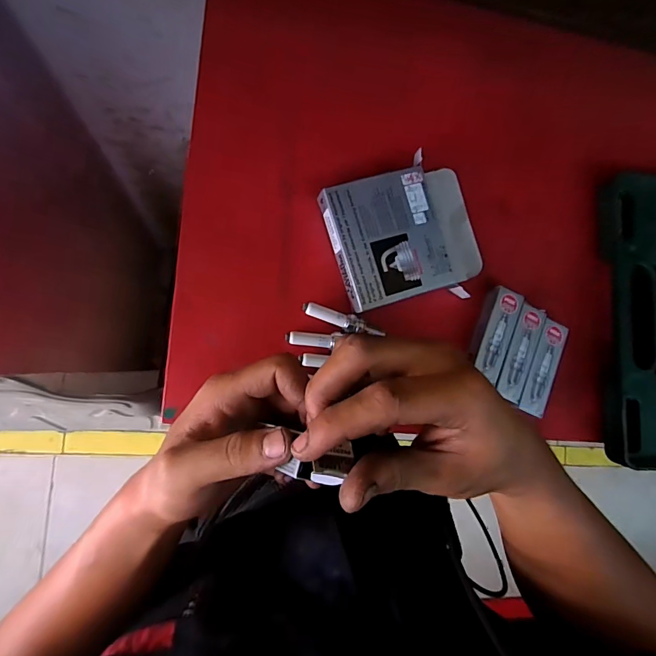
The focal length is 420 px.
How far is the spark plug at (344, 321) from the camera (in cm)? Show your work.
Endpoints: (302, 310), (385, 334)
True size ≈ 7.1 cm
Apparent size = √((385 - 302)² + (334 - 310)²) = 86 px
Depth = focal length · true size / apparent size = 420 · 7.1 / 86 = 34.7 cm
